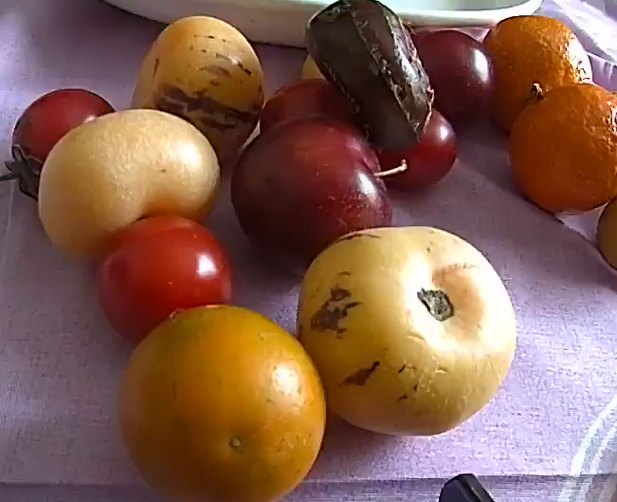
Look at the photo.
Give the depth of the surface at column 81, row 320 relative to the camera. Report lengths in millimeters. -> 133 millimeters, roughly.
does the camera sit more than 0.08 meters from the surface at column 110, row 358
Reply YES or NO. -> YES.
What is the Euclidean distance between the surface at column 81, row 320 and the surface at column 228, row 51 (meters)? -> It comes to 0.082 meters.
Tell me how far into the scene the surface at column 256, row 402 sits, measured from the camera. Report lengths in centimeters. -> 8.7 centimeters, roughly.
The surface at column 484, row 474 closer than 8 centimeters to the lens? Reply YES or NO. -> NO.
